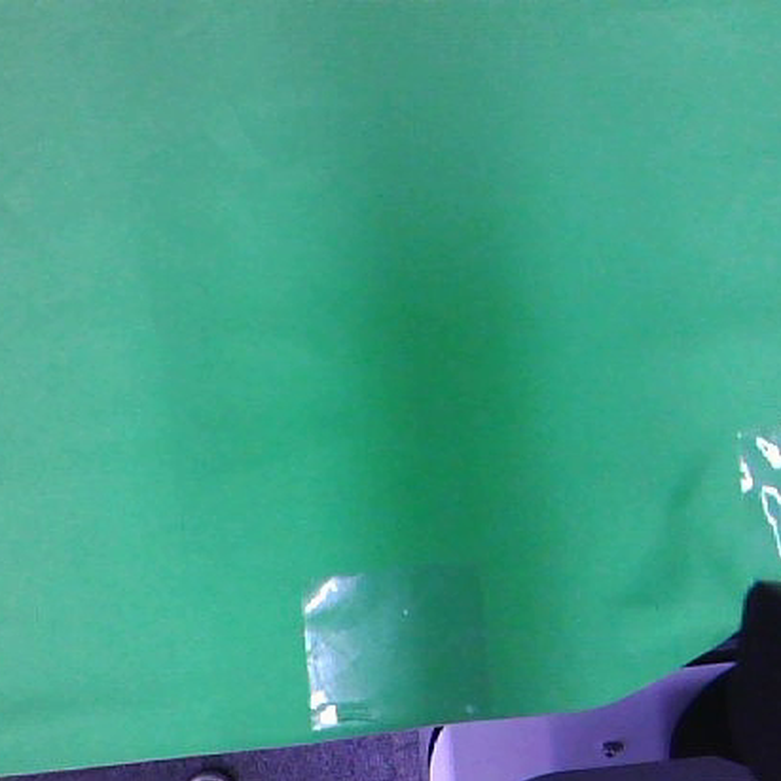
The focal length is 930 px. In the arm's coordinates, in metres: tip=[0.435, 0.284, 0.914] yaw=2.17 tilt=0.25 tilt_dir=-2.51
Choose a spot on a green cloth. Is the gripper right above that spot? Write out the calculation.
Green cloth: pixel (175, 313)
Spot straight below the gripper: (356, 439)
Gap right in the image ≈ -0.062 m
Gap up in the image ≈ 0.041 m
Image right, in the arm's axes = (cos(yaw), sin(yaw)) = (cos(2.17), sin(2.17)) = (-0.564, 0.826)
Image up, in the arm's axes = (-sin(yaw), cos(yaw)) = (-0.826, -0.564)
Move = gap right × image right + gap up × image up = -0.062 × (-0.564, 0.826) + 0.041 × (-0.826, -0.564) = (0.001, -0.074) m
New position = tip + move = (0.435, 0.284) + (0.001, -0.074) = (0.436, 0.210) m
Length of the move = √(0.001² + (-0.074)²) = 0.074 m
Lined up (within 0.02 m)? 0.074 ≥ 0.02, so no
